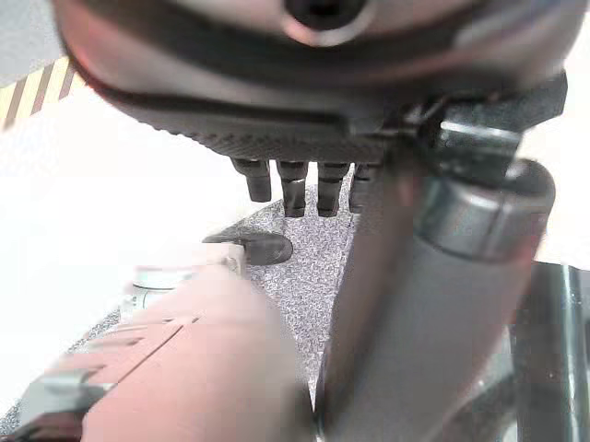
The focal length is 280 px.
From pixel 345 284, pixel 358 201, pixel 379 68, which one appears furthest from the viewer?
pixel 358 201

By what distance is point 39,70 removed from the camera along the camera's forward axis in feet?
1.935

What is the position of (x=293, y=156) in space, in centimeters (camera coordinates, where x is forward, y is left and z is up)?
(8.4, 0.4, 2.3)

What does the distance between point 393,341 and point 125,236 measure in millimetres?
631

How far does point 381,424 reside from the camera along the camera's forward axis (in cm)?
7.3

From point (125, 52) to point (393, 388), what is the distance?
0.290 feet

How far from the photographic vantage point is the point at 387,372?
6.5cm

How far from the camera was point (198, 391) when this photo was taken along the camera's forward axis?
11.6 cm

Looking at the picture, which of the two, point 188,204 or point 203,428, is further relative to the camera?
point 188,204

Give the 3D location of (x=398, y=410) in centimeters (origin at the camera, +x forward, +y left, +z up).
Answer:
(6.9, -2.3, -4.4)

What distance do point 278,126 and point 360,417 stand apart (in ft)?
0.251

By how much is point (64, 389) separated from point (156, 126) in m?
0.123

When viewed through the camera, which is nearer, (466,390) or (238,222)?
(466,390)

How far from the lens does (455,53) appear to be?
46 mm

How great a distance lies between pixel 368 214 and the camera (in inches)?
2.60

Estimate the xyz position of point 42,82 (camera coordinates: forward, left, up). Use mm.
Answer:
(588, 563, 319)

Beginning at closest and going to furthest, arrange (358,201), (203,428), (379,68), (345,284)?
(379,68) → (345,284) → (203,428) → (358,201)

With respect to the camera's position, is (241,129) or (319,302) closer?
(241,129)

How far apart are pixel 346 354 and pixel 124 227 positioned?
62.1 cm

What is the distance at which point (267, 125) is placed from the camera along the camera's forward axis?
0.061 meters

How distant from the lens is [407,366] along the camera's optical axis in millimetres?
63

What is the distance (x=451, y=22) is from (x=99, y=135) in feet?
2.385

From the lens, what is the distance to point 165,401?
10.8 centimetres
